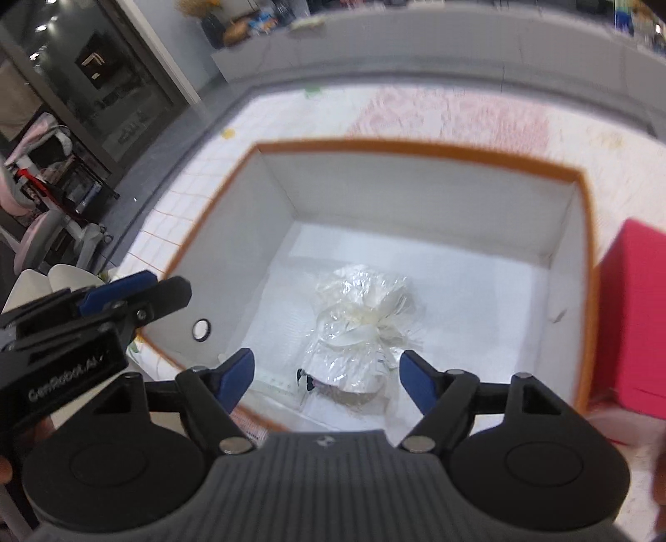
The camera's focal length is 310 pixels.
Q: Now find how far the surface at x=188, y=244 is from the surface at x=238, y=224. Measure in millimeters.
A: Measured in 3D, the distance from the surface at x=238, y=224 to the surface at x=188, y=244 is 60 millimeters.
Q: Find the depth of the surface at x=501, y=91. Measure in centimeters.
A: The camera sees the surface at x=501, y=91 at a depth of 103.2 centimeters.
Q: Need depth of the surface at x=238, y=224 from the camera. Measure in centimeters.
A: The range from the camera to the surface at x=238, y=224 is 30.8 centimeters.
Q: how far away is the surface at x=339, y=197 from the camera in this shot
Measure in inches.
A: The distance between the lens and the surface at x=339, y=197 is 12.8 inches.
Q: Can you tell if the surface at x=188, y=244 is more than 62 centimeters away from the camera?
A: No
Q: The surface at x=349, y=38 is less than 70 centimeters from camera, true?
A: No
